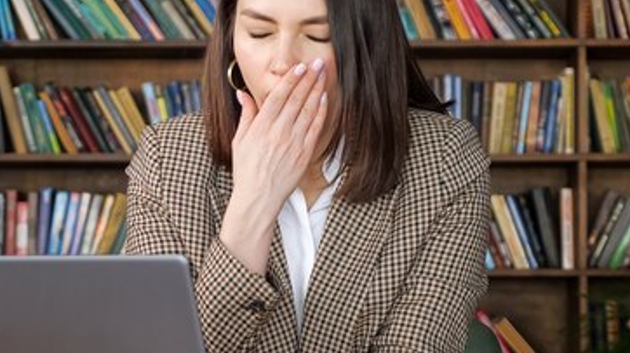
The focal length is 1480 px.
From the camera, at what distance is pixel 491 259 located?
4.00m

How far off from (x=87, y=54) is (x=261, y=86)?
8.02ft

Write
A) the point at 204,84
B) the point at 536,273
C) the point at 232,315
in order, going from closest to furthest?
the point at 232,315, the point at 204,84, the point at 536,273

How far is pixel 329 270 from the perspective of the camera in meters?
1.78

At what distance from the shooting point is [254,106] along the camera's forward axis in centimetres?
171

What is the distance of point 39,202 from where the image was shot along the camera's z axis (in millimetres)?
4030

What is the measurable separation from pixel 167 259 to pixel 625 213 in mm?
3176

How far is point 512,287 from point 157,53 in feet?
3.92

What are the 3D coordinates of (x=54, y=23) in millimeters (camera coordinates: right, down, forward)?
(-709, -417, 4009)

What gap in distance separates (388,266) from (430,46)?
7.17ft

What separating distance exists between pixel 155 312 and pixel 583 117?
3.03 m

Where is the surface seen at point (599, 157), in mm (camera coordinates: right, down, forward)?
(754, -51, 3932)

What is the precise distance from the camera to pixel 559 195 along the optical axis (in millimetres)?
4039

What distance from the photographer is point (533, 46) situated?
3.93 meters

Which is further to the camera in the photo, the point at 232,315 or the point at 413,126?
the point at 413,126

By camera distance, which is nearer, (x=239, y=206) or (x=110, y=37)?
(x=239, y=206)

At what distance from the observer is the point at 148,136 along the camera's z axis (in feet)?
6.25

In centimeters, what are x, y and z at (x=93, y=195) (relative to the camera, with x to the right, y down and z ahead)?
(-61, 5, 402)

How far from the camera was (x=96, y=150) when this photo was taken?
401 centimetres

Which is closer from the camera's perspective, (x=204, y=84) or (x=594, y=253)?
(x=204, y=84)

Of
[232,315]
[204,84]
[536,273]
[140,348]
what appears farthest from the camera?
[536,273]

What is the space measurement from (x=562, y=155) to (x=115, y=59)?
128cm

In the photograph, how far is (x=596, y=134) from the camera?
13.2 feet
